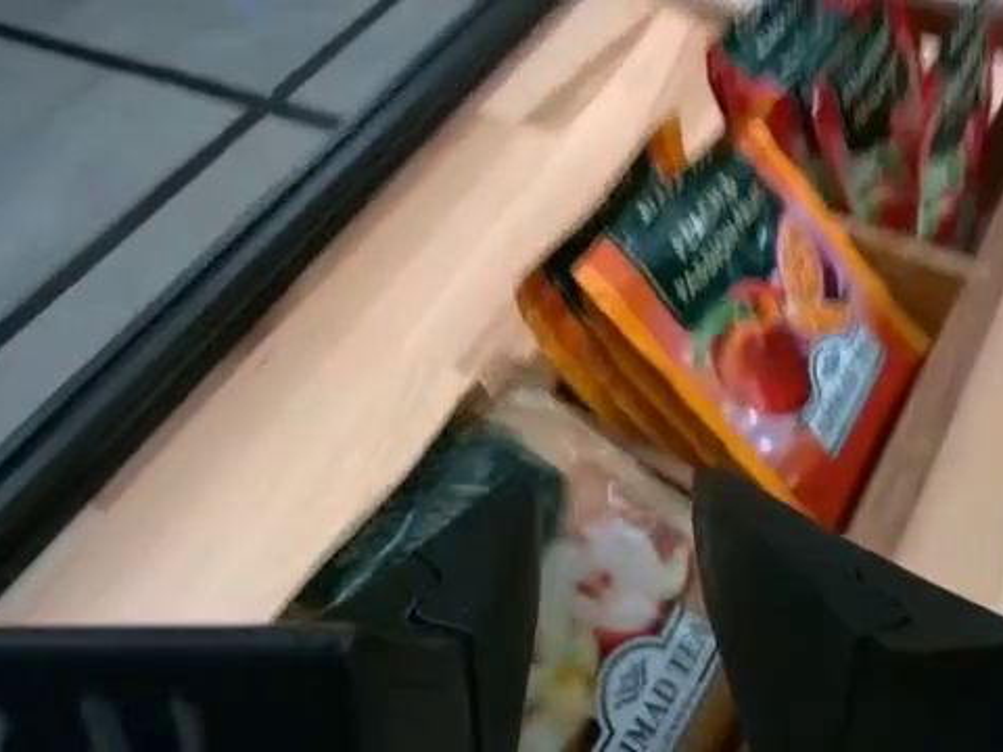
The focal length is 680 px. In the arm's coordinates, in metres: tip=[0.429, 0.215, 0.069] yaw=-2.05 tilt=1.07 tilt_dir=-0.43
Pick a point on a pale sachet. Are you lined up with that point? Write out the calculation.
Pale sachet: at (607, 615)
Going straight down, the gripper lands at: (624, 545)
Offset right in the image ≈ -0.004 m
Offset up in the image ≈ -0.010 m
Image right, in the arm's axes = (cos(yaw), sin(yaw)) = (cos(-2.05), sin(-2.05)) = (-0.461, -0.887)
Image up, in the arm's axes = (-sin(yaw), cos(yaw)) = (0.887, -0.461)
Move = offset right * image right + offset up * image up = -0.004 * (-0.461, -0.887) + (-0.010) * (0.887, -0.461) = (-0.007, 0.008) m
Goal = tip + move = (0.429, 0.215) + (-0.007, 0.008) = (0.422, 0.223) m
Distance to move = sqrt((-0.007)^2 + 0.008^2) = 0.011 m
Lined up (within 0.02 m)? 0.011 < 0.02, so yes
